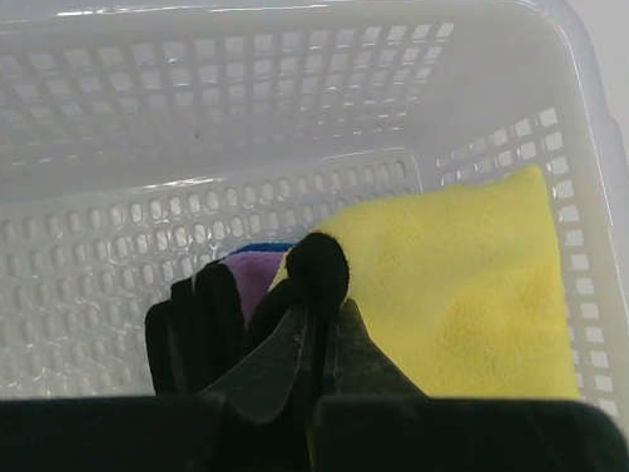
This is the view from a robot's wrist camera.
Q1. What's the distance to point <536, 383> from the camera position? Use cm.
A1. approx. 17.8 centimeters

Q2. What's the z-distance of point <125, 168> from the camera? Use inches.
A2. approx. 9.5 inches

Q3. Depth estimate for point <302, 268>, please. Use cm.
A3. approx. 13.5 centimeters

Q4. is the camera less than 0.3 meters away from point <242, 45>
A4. yes

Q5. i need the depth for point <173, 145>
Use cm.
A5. approx. 23.1 centimeters

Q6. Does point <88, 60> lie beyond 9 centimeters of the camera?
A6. yes

